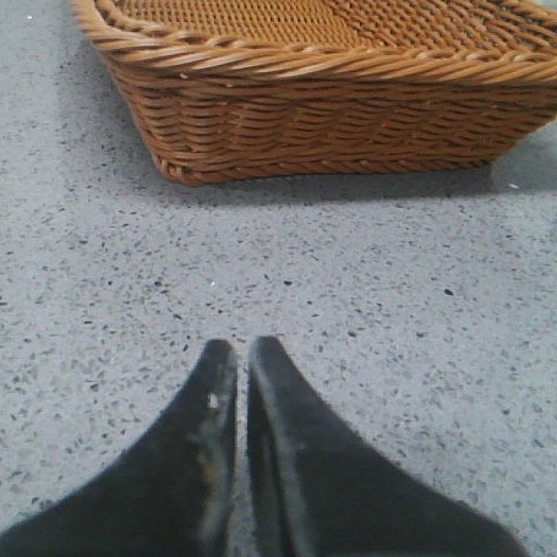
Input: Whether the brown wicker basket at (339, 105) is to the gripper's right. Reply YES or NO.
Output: YES
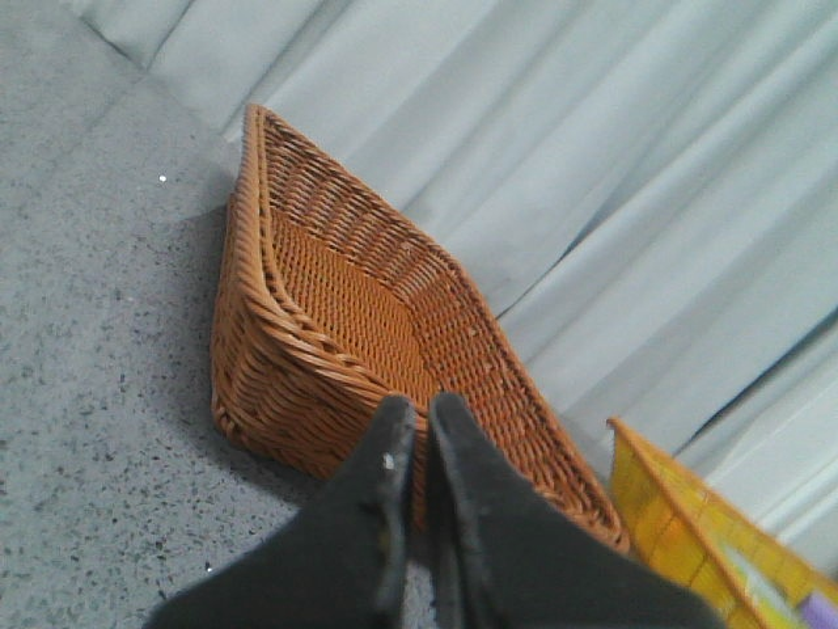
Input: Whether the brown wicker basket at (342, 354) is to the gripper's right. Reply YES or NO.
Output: NO
